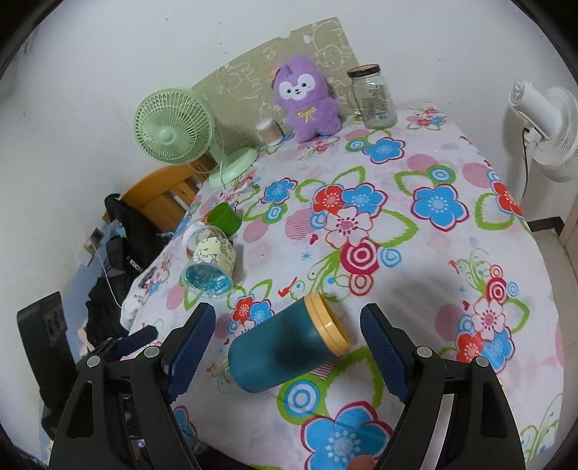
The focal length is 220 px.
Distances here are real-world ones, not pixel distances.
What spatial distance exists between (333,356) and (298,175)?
0.35 metres

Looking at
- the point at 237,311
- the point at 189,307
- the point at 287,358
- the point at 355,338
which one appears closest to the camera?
the point at 287,358

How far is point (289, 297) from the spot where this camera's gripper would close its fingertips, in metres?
0.14

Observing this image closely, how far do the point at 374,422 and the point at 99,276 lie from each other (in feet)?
4.82

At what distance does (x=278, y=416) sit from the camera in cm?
17.7

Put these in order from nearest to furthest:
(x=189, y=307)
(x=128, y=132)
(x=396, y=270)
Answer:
1. (x=396, y=270)
2. (x=189, y=307)
3. (x=128, y=132)

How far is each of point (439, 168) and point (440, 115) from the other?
22.6 cm

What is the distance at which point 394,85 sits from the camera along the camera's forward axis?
0.42 metres

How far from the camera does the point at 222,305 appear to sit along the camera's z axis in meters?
0.31

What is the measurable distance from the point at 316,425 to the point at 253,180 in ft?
1.61

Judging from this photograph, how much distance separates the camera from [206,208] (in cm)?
54.0

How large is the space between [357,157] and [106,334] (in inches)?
49.61

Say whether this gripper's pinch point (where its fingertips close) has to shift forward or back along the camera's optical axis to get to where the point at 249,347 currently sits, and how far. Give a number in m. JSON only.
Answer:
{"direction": "forward", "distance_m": 0.050}

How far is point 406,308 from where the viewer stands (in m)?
0.19

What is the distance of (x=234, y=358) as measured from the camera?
0.593ft

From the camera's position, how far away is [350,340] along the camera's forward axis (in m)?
0.20

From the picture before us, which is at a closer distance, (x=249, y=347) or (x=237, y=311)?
(x=249, y=347)

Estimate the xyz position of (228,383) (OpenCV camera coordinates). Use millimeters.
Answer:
(-71, 163, 225)

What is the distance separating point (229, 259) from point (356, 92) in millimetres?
411

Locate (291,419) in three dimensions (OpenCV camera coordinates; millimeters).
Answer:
(4, 169, 170)

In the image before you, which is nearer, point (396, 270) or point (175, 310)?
point (396, 270)

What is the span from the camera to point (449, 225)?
8.37 inches

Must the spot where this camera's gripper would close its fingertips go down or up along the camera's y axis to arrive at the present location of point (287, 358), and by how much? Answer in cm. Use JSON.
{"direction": "down", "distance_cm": 5.3}

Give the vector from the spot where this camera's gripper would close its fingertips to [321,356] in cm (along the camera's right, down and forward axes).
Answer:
(2.6, 5.0, 3.2)

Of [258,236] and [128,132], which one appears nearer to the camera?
[258,236]

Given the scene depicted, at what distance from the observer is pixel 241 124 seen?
23.67 inches

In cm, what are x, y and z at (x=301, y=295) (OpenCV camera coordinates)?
(1.6, 5.6, 25.9)
